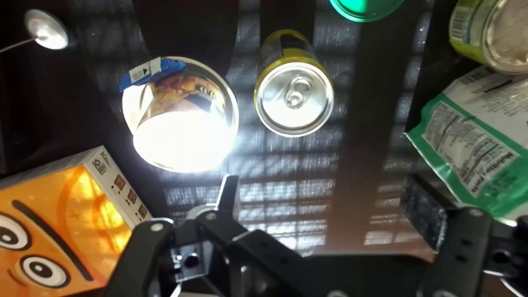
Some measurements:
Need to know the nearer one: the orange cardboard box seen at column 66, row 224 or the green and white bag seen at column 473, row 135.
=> Depth-wise, of the orange cardboard box seen at column 66, row 224 and the green and white bag seen at column 473, row 135, the nearer is the green and white bag.
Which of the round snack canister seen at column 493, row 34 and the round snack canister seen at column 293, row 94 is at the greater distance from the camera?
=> Comparing the round snack canister seen at column 493, row 34 with the round snack canister seen at column 293, row 94, the object at greater depth is the round snack canister seen at column 493, row 34.
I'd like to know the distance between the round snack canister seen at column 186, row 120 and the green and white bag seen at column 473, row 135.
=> The 3D distance between the round snack canister seen at column 186, row 120 and the green and white bag seen at column 473, row 135 comes to 0.252 m.
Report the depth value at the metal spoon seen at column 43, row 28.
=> From the lens, the metal spoon seen at column 43, row 28 is about 0.289 m away.
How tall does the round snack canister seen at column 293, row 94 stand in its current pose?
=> The round snack canister seen at column 293, row 94 stands 0.126 m high.
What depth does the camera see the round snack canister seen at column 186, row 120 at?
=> The round snack canister seen at column 186, row 120 lies at roughly 0.253 m from the camera.
